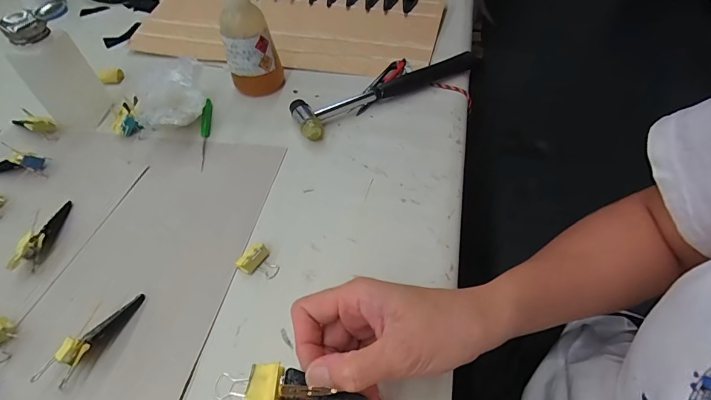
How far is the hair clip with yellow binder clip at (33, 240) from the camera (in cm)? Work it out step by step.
Edges: (66, 202), (17, 266)
Real size parallel to the image plane ≈ 7.6 cm
Size in the image = √((66 - 17)² + (266 - 202)²) = 81 px
Focal length ≈ 390 px
Distance from the camera = focal length × real size / size in the image = 390 × 7.6 / 81 = 36.6 cm
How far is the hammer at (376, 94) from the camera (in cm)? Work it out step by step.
Edges: (291, 114), (477, 60)
Real size parallel to the image plane ≈ 23.9 cm
Size in the image = √((477 - 291)² + (114 - 60)²) = 194 px
Distance from the camera = focal length × real size / size in the image = 390 × 23.9 / 194 = 48.0 cm
